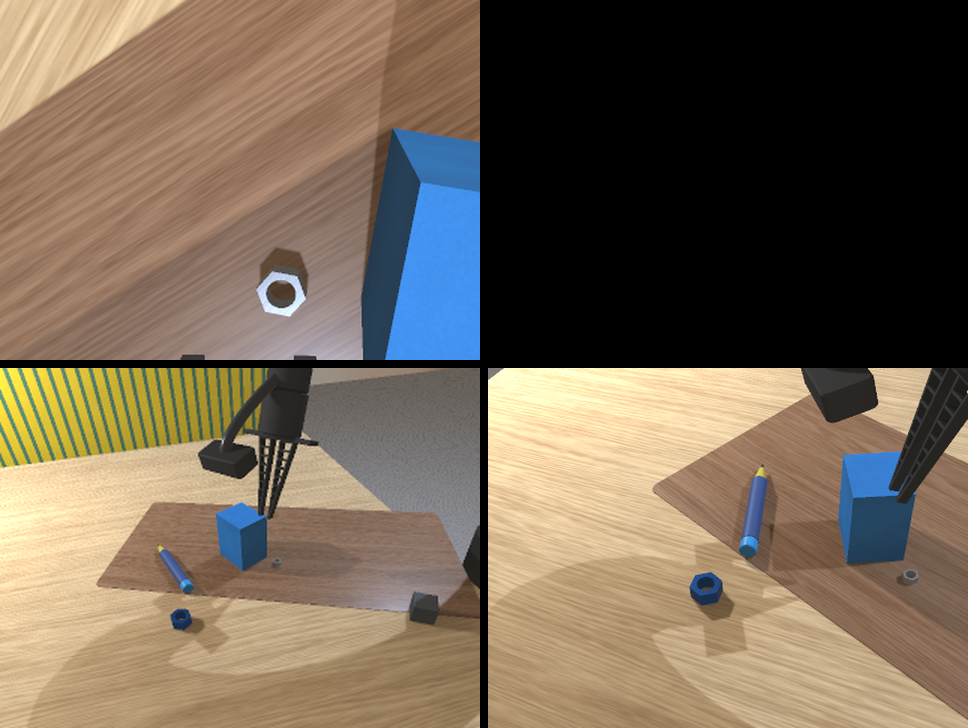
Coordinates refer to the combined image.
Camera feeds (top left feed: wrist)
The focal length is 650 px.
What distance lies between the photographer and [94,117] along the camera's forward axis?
0.20 metres

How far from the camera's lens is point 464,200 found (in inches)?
4.08

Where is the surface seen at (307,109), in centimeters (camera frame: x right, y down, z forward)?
(1.9, -2.0, 18.4)

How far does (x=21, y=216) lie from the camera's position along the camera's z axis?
20.5 centimetres

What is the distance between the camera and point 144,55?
7.45 inches

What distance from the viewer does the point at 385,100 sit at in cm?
18.0

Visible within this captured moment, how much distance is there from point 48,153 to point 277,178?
0.224ft

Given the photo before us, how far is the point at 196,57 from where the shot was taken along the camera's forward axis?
0.613 ft

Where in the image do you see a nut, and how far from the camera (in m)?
(277, 303), 0.193 m

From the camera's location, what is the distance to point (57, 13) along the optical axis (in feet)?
0.63

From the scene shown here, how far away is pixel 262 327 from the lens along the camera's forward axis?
19.9cm

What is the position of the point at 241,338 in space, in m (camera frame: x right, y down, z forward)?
(0.000, 0.049, 0.201)
